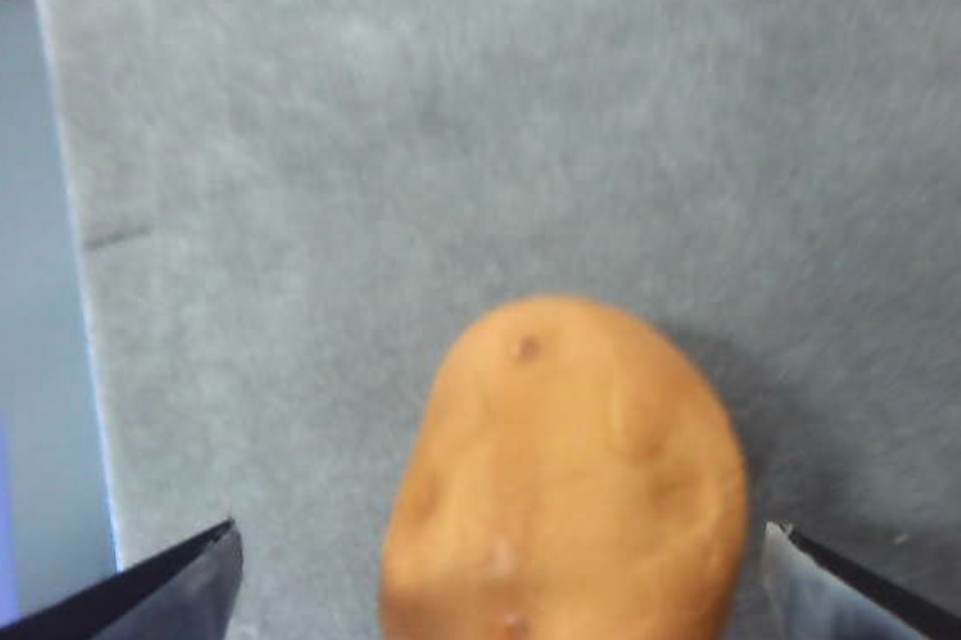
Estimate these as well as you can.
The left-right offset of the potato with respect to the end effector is 0.7 cm to the right.
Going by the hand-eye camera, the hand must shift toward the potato up.
